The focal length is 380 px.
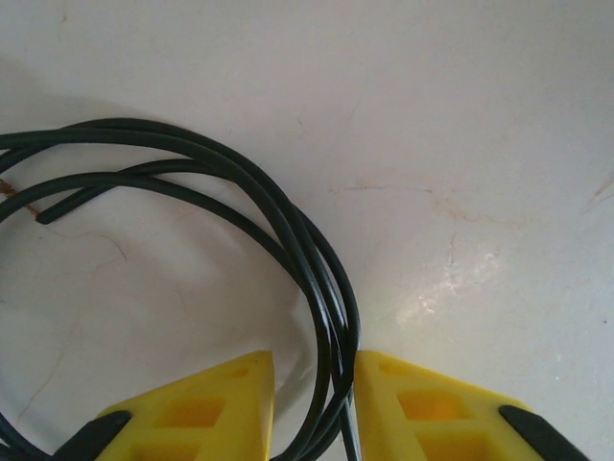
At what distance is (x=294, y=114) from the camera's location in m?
0.09

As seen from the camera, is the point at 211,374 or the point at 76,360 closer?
the point at 211,374

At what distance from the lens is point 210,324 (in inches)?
3.96

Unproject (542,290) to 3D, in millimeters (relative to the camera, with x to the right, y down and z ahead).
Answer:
(65, 17, 103)

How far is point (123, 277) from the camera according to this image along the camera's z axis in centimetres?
9.7

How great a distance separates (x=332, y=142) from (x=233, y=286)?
4.5 cm

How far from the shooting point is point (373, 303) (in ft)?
0.33

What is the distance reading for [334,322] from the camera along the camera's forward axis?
95 mm

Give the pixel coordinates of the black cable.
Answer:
[288,216]

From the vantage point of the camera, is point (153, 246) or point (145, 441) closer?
point (145, 441)

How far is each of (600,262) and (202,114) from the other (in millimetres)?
111

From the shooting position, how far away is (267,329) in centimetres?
10.2

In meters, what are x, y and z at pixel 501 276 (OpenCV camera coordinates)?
(0.052, 0.012, 0.101)

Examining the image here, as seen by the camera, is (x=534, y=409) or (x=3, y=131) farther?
(x=534, y=409)

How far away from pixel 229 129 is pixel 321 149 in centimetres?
2.3

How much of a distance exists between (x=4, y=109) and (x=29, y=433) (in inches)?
3.43

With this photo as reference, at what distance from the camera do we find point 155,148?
0.297 ft

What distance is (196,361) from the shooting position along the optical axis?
0.336ft
